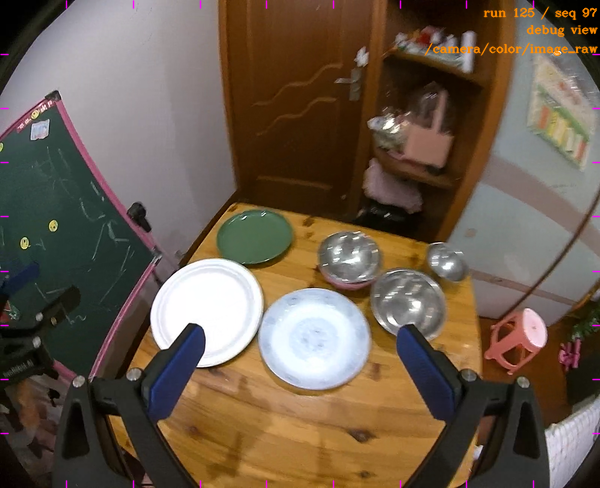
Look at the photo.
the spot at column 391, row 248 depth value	0.518 meters
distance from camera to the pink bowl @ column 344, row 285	0.393 meters
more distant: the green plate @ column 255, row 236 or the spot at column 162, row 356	the green plate @ column 255, row 236
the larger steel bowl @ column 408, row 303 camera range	0.408 meters
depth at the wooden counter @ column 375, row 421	0.280 meters
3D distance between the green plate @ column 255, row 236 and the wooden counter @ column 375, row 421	0.451 meters
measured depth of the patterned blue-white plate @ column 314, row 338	0.372 meters
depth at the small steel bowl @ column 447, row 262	0.441 meters
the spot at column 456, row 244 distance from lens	0.791 meters
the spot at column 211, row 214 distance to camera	1.446 meters
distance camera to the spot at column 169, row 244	1.103 meters
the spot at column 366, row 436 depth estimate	0.264 meters
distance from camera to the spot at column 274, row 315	0.383 meters
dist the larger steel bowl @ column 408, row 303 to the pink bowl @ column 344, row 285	0.142 meters
